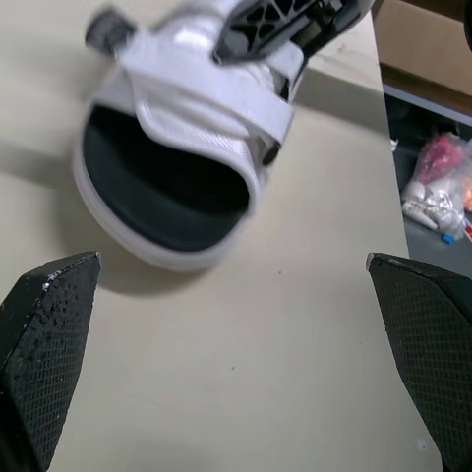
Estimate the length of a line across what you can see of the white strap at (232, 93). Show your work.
Real span ≈ 8.8 cm
Edge pixels: (128, 46), (291, 121)
Span in pixels = sqrt((291 - 128)^2 + (121 - 46)^2) = 179 px
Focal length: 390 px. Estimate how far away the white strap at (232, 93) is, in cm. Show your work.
Distance = focal length * real span / span in pixels = 390 * 8.8 / 179 = 19.2 cm
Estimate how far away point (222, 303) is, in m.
0.191
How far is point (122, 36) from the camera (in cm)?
18.7
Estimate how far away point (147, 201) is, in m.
0.182
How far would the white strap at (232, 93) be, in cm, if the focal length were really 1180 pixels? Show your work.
Distance = focal length * real span / span in pixels = 1180 * 8.8 / 179 = 58.0 cm
